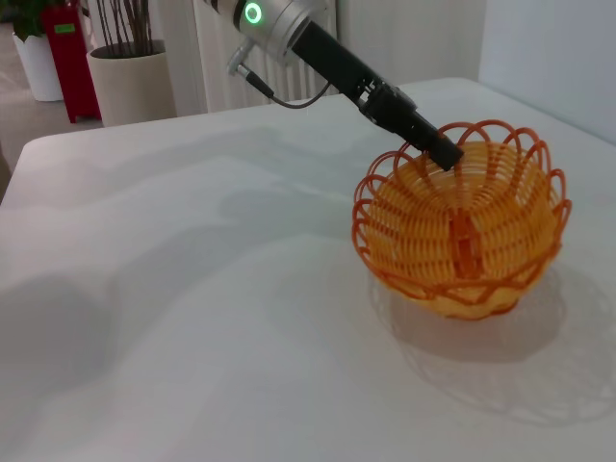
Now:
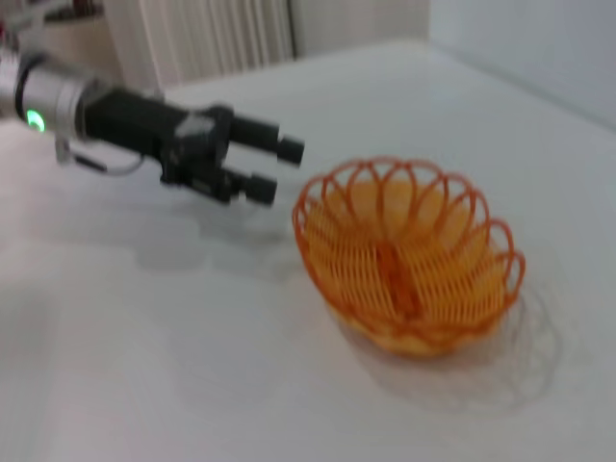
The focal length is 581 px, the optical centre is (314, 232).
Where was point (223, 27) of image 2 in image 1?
[275, 75]
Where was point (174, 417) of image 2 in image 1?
[232, 384]
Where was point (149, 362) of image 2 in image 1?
[209, 337]
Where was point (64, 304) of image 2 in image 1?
[130, 285]
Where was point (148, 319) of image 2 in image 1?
[208, 302]
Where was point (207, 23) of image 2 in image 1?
[260, 70]
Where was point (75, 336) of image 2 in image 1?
[140, 312]
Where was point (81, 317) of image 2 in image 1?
[145, 296]
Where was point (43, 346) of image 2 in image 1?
[110, 318]
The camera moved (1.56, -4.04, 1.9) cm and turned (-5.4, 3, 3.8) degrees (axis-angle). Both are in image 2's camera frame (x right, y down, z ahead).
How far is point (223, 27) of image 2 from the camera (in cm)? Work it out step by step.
In image 1: (275, 75)
Lens distortion: small
Corrected for the turn = (275, 75) rotated by (5.4, -3, -3.8) degrees = (230, 18)
Disparity in y = 18 - 27 = -9 px, too small to triangulate
Depth ≈ 178.0 cm
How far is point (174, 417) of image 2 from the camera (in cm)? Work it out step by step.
In image 1: (232, 384)
Lens distortion: small
Corrected for the turn = (232, 384) rotated by (5.4, -3, -3.8) degrees = (211, 334)
Disparity in y = 334 - 417 = -83 px
Pixels from centre = 334 - 232 = 102 px
Depth = (focal length * move down - pixels from centre * move ahead) / disparity = (581 * (-4.04) - 102 * 1.9) / (-83) = (-2347.24 - 193.8) / (-83) = -2541.04 / (-83) = 30.6 cm
